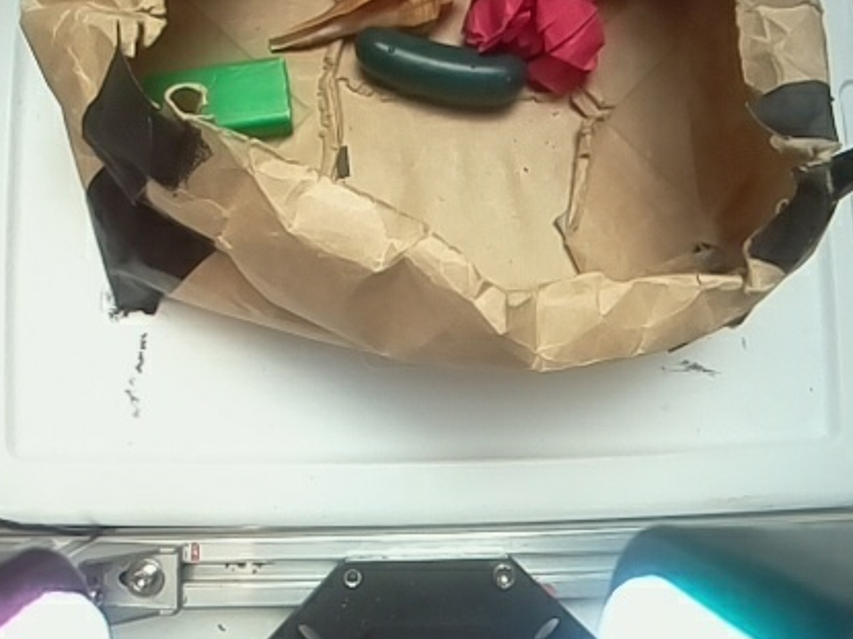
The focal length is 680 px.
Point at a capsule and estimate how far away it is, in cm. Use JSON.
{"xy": [442, 66], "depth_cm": 28.3}
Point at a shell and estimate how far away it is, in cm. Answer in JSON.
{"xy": [377, 3], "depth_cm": 28.4}
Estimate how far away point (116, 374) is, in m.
0.29
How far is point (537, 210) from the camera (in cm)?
29.5
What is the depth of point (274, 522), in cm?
28.4
